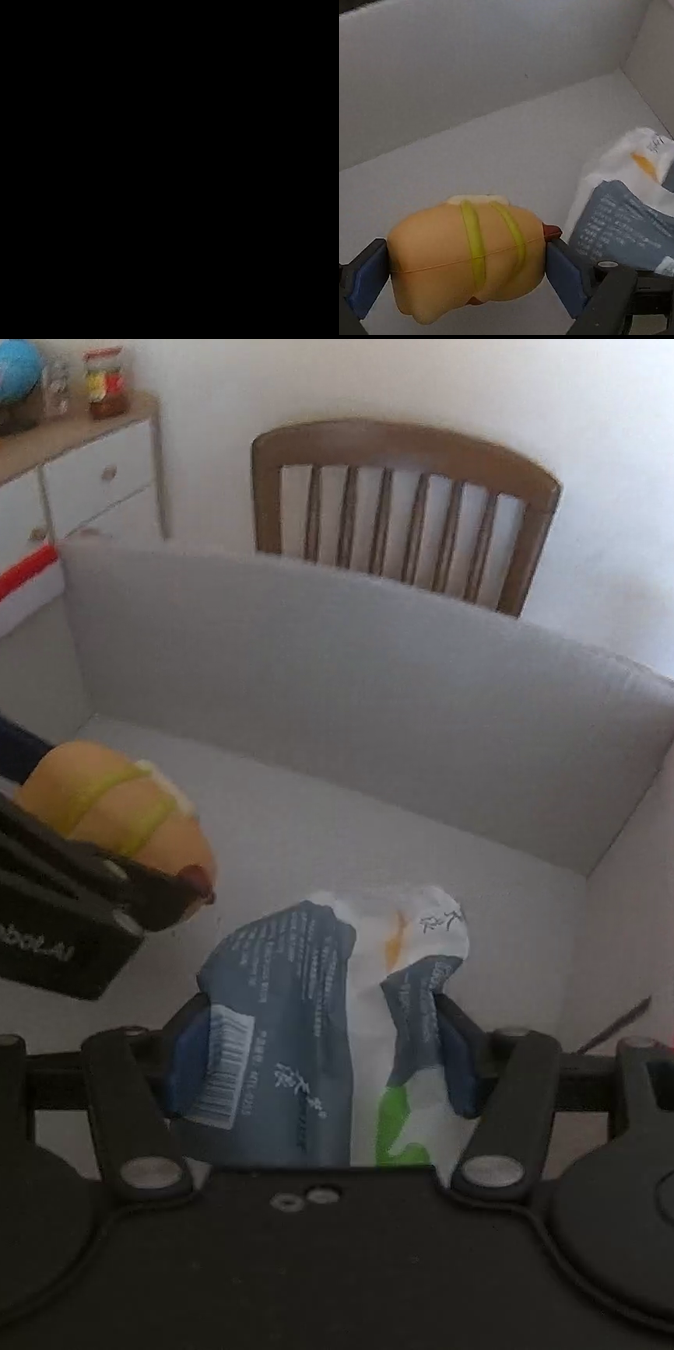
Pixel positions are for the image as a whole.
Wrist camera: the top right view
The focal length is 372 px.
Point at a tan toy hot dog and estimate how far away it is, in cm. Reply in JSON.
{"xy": [467, 261], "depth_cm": 12.5}
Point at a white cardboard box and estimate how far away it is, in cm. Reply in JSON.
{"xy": [422, 75], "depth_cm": 17.4}
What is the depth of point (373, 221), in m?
0.201
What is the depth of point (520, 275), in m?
0.133
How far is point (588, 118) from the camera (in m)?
0.239
